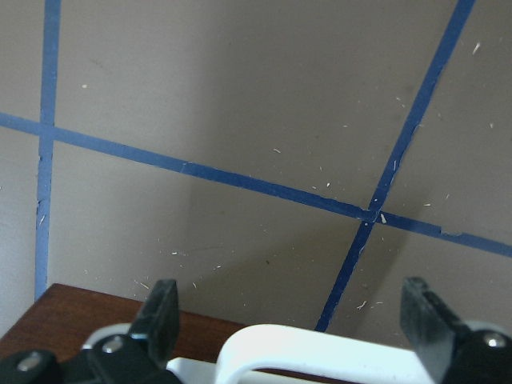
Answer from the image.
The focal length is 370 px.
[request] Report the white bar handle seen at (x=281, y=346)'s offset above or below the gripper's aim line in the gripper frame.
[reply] Down: 3.8 cm
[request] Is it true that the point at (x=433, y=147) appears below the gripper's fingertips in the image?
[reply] No
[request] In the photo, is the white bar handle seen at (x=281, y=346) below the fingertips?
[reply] Yes
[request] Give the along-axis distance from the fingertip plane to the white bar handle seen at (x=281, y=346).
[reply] 1.1 cm
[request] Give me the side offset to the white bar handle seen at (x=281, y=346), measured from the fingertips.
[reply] Left: 0.3 cm
